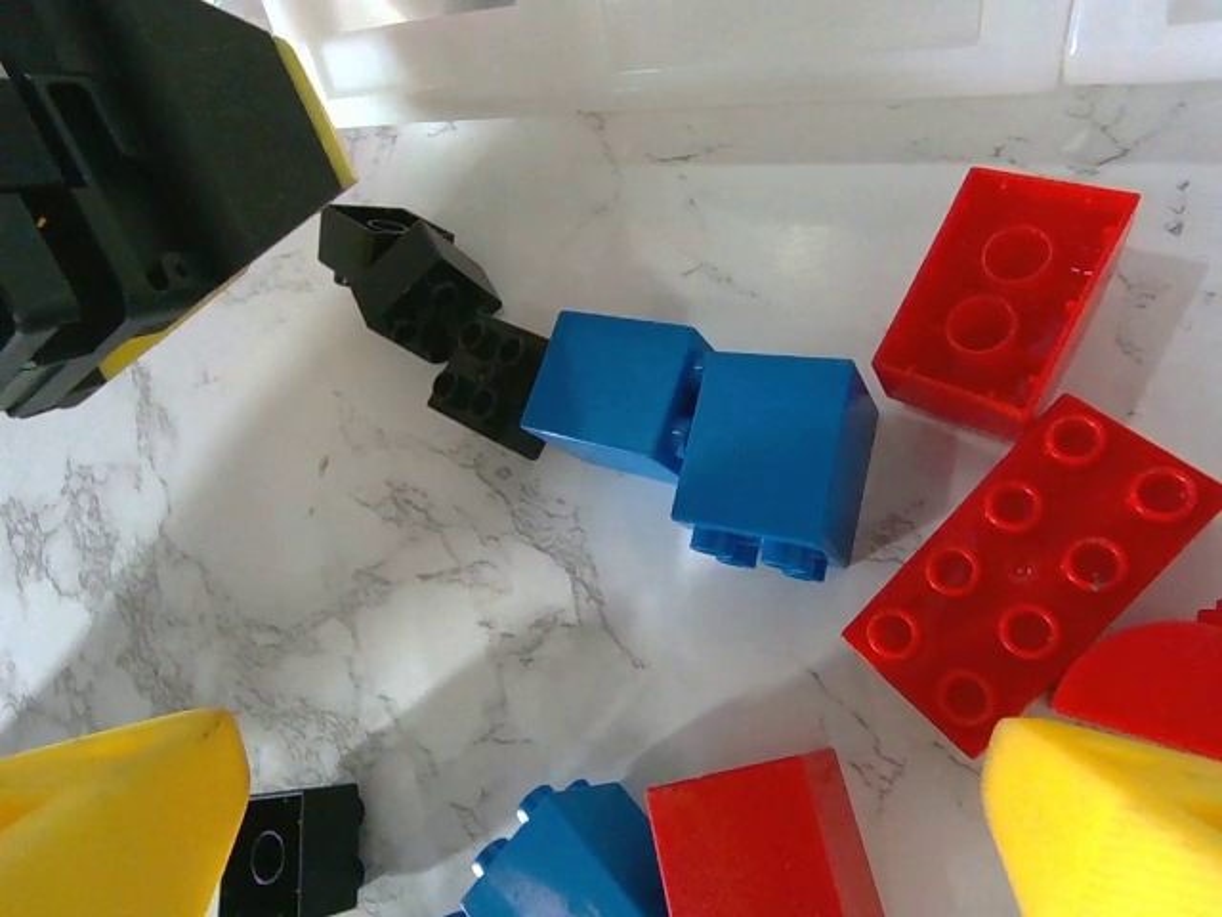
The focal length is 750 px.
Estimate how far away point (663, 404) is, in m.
0.17
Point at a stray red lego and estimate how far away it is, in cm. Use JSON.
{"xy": [753, 841], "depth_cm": 13.4}
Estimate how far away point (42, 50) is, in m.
0.13
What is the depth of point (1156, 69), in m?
0.14
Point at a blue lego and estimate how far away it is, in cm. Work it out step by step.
Pixel: (783, 425)
Edge pixels: (687, 443), (865, 477)
Size in the image = sqrt((865 - 687)^2 + (477 - 443)^2) = 181 px
Actual size: about 4.0 cm
Distance = focal length * actual size / size in the image = 750 * 4.0 / 181 = 16.6 cm
